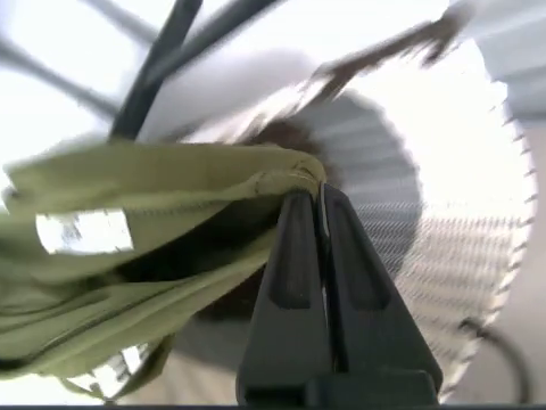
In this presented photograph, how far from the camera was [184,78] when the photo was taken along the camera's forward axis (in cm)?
65.3

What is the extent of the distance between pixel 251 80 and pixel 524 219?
522 millimetres

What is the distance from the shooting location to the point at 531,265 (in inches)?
33.75

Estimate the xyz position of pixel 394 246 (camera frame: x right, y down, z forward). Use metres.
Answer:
(0.182, 0.062, 0.540)

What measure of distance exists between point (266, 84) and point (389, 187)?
0.328 m

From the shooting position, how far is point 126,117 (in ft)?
1.923

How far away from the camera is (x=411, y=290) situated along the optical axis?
0.460m

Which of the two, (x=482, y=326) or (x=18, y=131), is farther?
(x=18, y=131)

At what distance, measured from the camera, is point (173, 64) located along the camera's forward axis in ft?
1.520

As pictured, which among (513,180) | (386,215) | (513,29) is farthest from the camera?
(513,29)

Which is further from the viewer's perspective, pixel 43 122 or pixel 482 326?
pixel 43 122

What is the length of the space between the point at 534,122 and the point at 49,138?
45.48 inches

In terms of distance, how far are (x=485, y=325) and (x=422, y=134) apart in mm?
247

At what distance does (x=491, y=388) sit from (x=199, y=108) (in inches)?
35.87

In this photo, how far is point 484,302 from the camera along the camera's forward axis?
1.305ft

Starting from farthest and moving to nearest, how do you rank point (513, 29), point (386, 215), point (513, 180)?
point (513, 29) → point (386, 215) → point (513, 180)

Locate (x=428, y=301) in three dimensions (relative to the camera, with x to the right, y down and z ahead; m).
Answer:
(0.188, 0.116, 0.433)

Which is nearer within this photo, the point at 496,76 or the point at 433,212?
the point at 433,212

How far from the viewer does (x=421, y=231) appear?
0.525 metres

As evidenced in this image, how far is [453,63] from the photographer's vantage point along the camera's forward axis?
0.344m

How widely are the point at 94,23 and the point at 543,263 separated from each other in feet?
3.432

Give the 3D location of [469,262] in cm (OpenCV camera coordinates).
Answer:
(24.8, 7.2, 45.0)

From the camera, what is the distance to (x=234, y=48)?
0.695m
